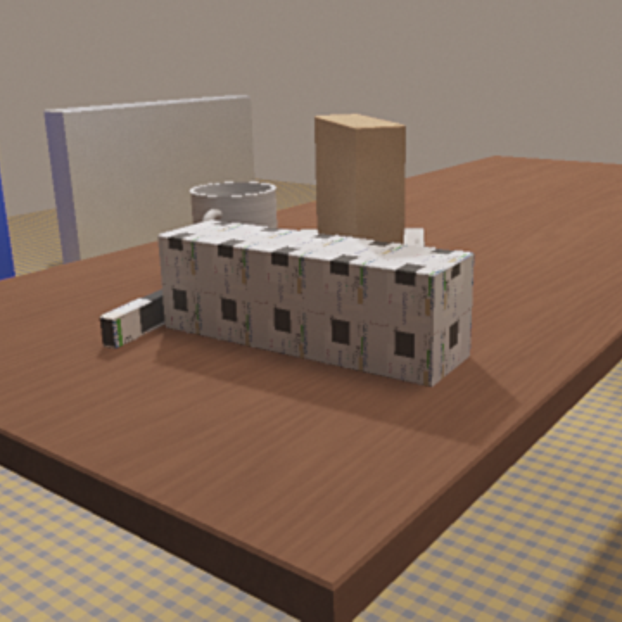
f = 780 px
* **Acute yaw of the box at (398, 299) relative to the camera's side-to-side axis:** 34 degrees
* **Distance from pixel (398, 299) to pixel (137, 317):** 23.5 cm
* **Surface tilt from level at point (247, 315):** 90 degrees
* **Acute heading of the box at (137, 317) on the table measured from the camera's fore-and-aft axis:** 27 degrees
